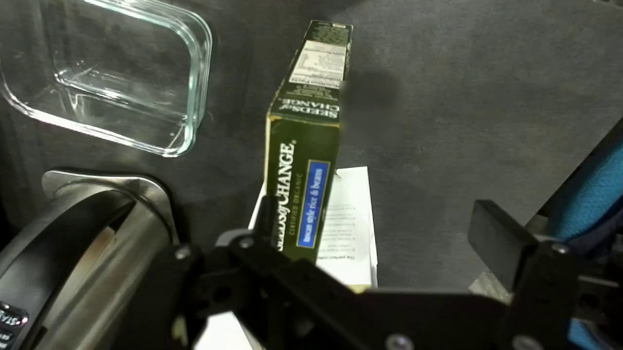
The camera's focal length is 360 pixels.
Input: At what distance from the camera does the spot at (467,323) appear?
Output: 8.6 centimetres
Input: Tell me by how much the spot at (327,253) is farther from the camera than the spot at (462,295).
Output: 18.0 centimetres
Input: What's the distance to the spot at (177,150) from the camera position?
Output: 33.1 centimetres
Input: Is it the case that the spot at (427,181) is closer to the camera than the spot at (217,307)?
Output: No
